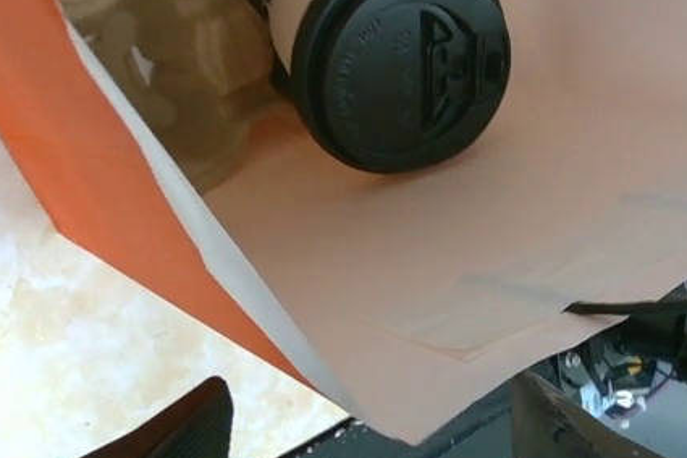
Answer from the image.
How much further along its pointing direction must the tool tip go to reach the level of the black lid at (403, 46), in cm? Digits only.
15.8
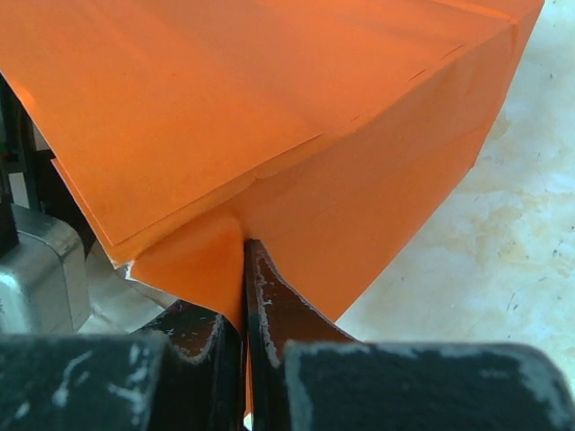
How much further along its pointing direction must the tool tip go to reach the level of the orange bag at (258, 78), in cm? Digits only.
4.8
